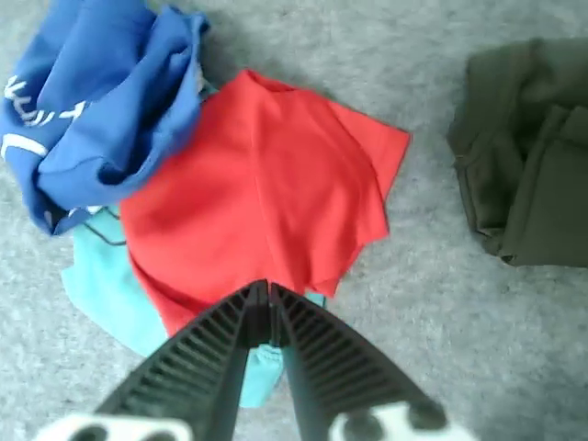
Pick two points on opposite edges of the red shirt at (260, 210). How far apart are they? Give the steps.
True span ≈ 16.3 cm
Edge pixels: (165, 325), (346, 108)
Span in pixels = sqrt((346 - 165)^2 + (325 - 108)^2) = 283 px
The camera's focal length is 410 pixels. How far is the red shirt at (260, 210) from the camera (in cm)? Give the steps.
Distance = focal length * true span / span in pixels = 410 * 16.3 / 283 = 23.6 cm
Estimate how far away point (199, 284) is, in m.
0.216
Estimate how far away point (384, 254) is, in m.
0.264
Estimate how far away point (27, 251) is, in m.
0.324
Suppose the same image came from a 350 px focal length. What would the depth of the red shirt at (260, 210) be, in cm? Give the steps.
Distance = focal length * true span / span in pixels = 350 * 16.3 / 283 = 20.2 cm
